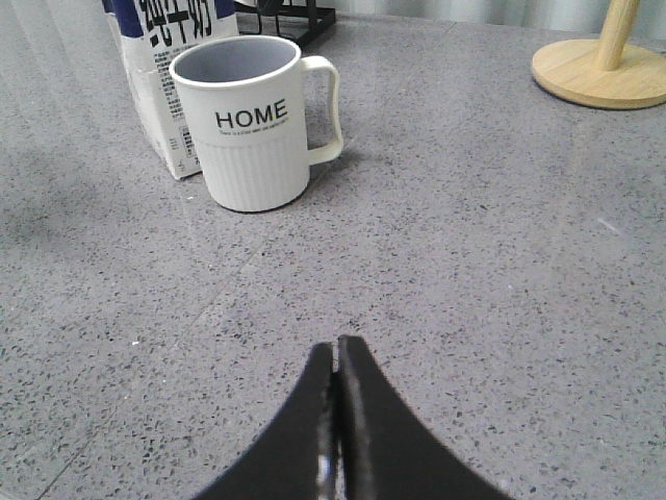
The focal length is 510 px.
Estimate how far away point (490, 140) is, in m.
0.409
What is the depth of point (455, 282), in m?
0.292
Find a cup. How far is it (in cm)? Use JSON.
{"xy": [239, 83], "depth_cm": 28.1}
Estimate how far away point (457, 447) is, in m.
0.218
